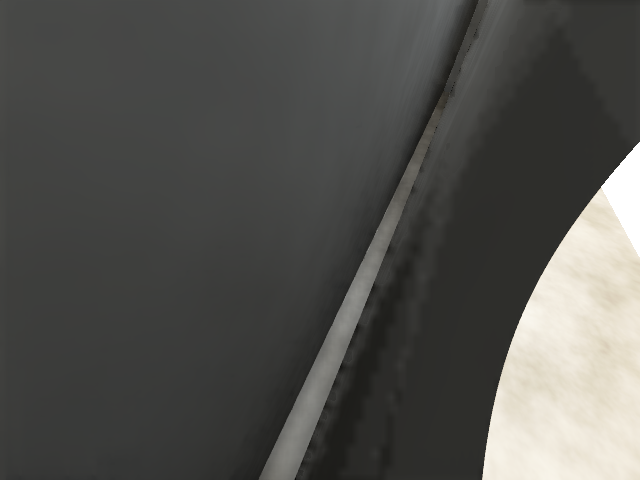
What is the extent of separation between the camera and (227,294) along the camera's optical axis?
134 millimetres

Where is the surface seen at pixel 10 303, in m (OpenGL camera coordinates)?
(-0.070, -0.014, -0.053)

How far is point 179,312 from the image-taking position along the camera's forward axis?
103 millimetres

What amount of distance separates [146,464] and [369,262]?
0.97 m

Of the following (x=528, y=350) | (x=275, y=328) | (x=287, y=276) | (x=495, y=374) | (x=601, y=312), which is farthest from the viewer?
(x=601, y=312)

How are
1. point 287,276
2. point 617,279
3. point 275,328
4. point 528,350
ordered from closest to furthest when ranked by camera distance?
1. point 287,276
2. point 275,328
3. point 528,350
4. point 617,279

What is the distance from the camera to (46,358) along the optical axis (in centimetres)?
6.3

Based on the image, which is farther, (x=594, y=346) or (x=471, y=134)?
(x=594, y=346)

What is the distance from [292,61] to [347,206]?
23.6 cm

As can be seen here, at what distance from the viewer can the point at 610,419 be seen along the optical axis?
70.1 centimetres

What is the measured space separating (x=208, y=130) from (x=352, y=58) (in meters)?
0.14

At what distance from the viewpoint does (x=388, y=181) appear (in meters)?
0.76

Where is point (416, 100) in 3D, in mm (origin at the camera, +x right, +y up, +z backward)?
(258, 373, -626)

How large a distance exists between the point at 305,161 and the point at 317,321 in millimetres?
400

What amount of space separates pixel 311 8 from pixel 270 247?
0.13 m

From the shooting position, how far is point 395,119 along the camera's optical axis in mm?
434

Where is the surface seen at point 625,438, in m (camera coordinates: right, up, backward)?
(0.878, -0.570, -0.673)

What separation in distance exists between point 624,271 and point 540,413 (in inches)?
36.21

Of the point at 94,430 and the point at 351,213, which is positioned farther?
the point at 351,213

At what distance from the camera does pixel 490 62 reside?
0.276ft

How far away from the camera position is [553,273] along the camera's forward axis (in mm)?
1055

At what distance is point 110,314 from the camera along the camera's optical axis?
75mm

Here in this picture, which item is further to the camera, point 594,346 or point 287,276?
point 594,346
